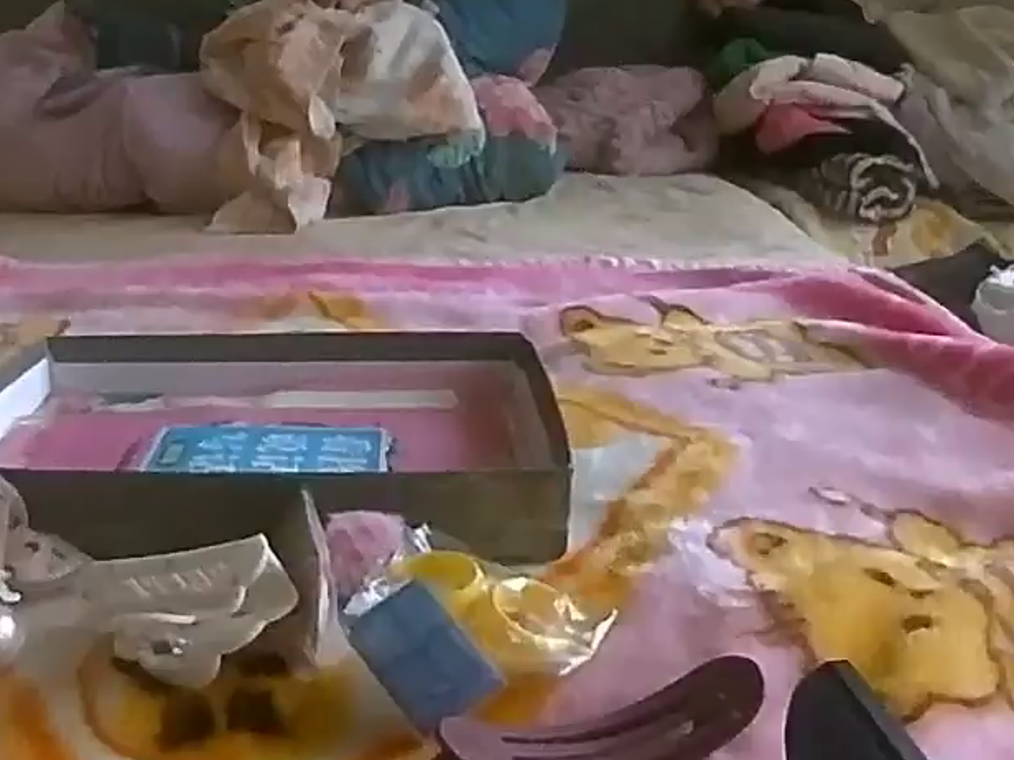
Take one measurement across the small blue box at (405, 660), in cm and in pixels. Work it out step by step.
Actual size ≈ 3.0 cm
Edges: (378, 682), (455, 620)
Size in pixels = sqrt((455 - 378)^2 + (682 - 620)^2) = 99 px
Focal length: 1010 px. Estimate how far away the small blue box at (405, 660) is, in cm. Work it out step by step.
Distance from the camera = focal length * actual size / size in pixels = 1010 * 3.0 / 99 = 30.6 cm
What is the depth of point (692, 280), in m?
0.902
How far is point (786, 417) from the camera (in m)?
0.546
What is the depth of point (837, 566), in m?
0.367
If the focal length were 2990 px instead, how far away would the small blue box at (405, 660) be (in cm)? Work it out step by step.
Distance from the camera = focal length * actual size / size in pixels = 2990 * 3.0 / 99 = 90.6 cm
